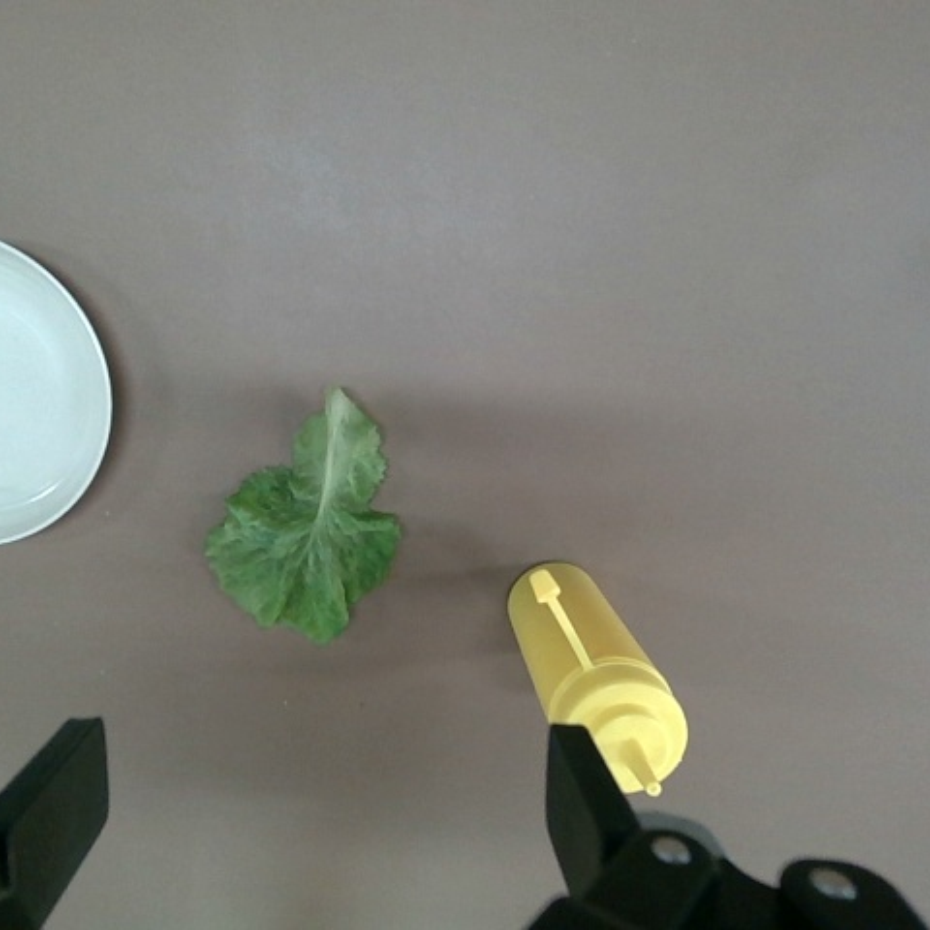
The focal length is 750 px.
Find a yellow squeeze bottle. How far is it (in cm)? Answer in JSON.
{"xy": [597, 682], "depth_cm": 35.9}
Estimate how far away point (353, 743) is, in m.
0.541
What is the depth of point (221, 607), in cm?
51.7
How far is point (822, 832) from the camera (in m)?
0.558
